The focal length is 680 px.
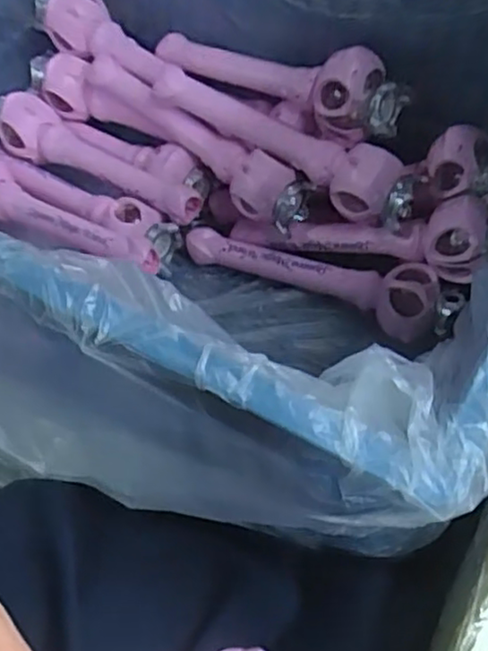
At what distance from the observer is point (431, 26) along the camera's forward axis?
0.81 metres

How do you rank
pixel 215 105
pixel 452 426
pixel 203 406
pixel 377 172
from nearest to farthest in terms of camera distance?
pixel 452 426, pixel 203 406, pixel 377 172, pixel 215 105

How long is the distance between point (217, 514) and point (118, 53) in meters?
0.75

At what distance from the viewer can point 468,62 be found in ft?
2.66

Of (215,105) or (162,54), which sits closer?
(215,105)

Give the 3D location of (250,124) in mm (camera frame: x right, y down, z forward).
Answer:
(7, -245, 883)

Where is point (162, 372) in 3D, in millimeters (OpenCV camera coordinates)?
(-47, 28, 393)

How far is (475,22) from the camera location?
786 millimetres

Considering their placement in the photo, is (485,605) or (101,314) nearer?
(485,605)

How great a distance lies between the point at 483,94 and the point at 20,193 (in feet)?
1.92

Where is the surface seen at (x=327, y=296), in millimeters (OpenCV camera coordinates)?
(107, -34, 895)

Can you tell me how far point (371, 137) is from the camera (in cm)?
86.9

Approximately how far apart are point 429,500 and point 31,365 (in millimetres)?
287

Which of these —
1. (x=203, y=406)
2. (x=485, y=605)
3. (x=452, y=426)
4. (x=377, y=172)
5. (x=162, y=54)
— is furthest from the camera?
(x=162, y=54)

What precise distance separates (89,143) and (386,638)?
798 millimetres

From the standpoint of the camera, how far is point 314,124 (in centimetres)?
89.7

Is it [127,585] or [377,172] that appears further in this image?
[377,172]

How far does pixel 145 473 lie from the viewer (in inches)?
18.24

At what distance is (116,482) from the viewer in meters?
0.46

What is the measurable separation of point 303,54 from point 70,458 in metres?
0.63

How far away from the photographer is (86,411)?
0.49 m

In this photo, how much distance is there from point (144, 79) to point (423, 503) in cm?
76.9

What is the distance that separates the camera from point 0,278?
16.32 inches
